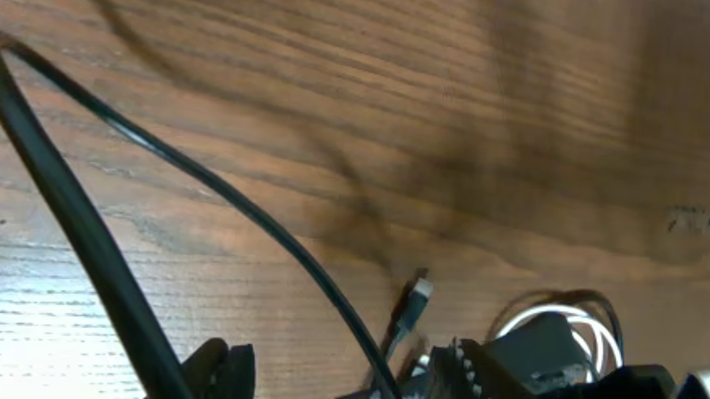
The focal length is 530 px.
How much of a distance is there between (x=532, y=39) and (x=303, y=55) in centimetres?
11.8

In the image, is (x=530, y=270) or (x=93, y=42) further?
(x=530, y=270)

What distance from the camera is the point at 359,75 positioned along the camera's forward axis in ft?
0.716

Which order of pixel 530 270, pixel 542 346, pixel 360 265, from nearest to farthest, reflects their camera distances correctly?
pixel 542 346
pixel 360 265
pixel 530 270

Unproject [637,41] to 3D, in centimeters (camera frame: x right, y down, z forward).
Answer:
(15.3, -8.5, 28.4)

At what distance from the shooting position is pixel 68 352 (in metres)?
0.195

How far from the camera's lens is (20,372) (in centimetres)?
18.9

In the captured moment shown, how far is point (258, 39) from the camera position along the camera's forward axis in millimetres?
197

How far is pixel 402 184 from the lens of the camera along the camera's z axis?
24.1 cm

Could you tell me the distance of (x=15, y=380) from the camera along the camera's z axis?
18.9 cm

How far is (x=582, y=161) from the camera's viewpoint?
0.942ft

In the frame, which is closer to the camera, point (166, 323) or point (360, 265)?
point (166, 323)

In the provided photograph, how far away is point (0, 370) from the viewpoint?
186 millimetres

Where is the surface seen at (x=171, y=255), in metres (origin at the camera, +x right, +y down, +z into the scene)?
(-0.071, 0.022, 0.202)

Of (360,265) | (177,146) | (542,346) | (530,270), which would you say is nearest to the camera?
(542,346)

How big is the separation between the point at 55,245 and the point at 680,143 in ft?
1.101

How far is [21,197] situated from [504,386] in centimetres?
17.0

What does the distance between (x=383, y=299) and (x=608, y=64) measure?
6.76 inches

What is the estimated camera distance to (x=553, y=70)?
0.263 metres

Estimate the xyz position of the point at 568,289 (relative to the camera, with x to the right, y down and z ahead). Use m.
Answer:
(0.123, 0.052, 0.307)

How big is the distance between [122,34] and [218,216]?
0.075 meters

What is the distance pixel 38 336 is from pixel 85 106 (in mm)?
85

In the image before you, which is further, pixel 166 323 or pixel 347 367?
pixel 347 367
